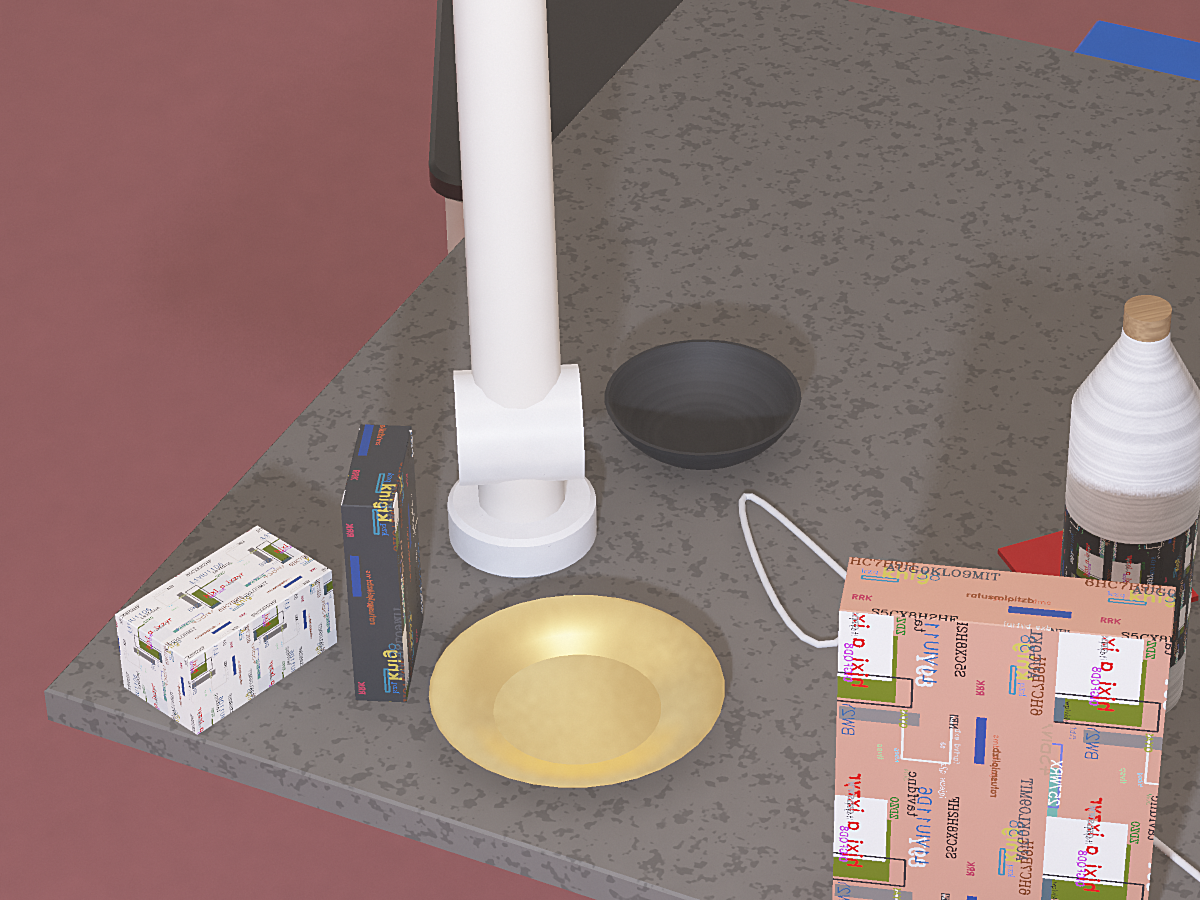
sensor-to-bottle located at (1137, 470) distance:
2.43 meters
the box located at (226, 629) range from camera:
2.56 meters
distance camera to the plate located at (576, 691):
2.59 meters
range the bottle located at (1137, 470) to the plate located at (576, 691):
0.42 meters
